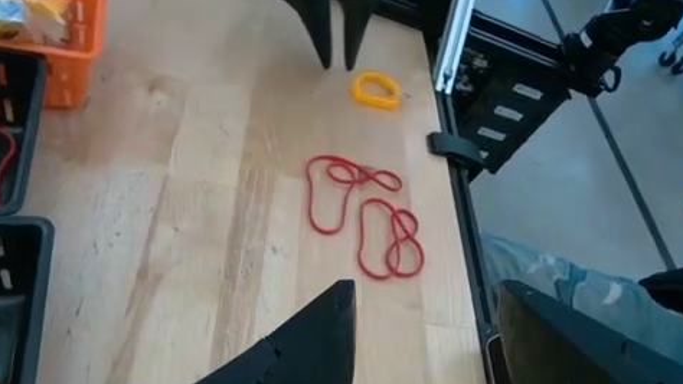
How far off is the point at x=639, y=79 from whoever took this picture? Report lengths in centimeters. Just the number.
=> 305.5
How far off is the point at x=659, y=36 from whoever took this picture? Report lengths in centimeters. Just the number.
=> 56.5
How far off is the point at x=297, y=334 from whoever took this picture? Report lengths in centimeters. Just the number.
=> 7.7
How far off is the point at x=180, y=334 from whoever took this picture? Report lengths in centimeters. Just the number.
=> 26.4
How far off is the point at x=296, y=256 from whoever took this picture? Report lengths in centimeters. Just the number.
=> 31.9
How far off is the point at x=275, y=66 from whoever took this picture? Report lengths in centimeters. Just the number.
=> 43.5
